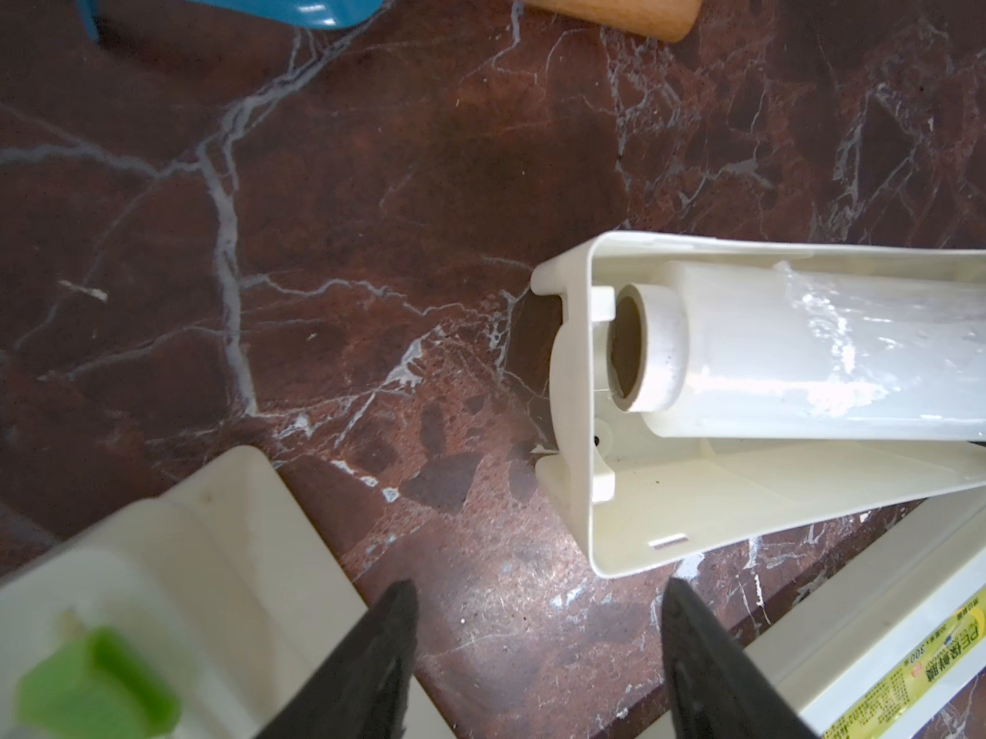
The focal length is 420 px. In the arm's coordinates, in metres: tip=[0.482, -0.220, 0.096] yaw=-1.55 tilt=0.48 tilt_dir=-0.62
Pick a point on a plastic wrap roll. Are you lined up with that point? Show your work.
Plastic wrap roll: at (779, 352)
Where the gripper would land: (480, 481)
Error right in the picture ≈ 0.072 m
Error up in the picture ≈ 0.053 m
Picture right, in the arm's axes = (cos(yaw), sin(yaw)) = (cos(-1.55), sin(-1.55)) = (0.021, -1.000)
Picture up, in the arm's axes = (-sin(yaw), cos(yaw)) = (1.000, 0.021)
Move = error right × picture right + error up × picture up = 0.072 × (0.021, -1.000) + 0.053 × (1.000, 0.021) = (0.055, -0.071) m
New position = tip + move = (0.482, -0.220) + (0.055, -0.071) = (0.537, -0.291) m
Distance to move = √(0.055² + (-0.071)²) = 0.090 m
Lined up (within 0.02 m)? 0.090 ≥ 0.02, so no
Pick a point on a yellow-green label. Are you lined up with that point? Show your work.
Yellow-green label: at (935, 655)
Where the gripper would land: (480, 481)
Error right in the picture ≈ 0.240 m
Error up in the picture ≈ -0.107 m
Picture right, in the arm's axes = (cos(yaw), sin(yaw)) = (cos(-1.55), sin(-1.55)) = (0.021, -1.000)
Picture up, in the arm's axes = (-sin(yaw), cos(yaw)) = (1.000, 0.021)
Move = error right × picture right + error up × picture up = 0.240 × (0.021, -1.000) + (-0.107) × (1.000, 0.021) = (-0.102, -0.242) m
New position = tip + move = (0.482, -0.220) + (-0.102, -0.242) = (0.380, -0.462) m
Distance to move = √((-0.102)² + (-0.242)²) = 0.263 m
Lined up (within 0.02 m)? 0.263 ≥ 0.02, so no
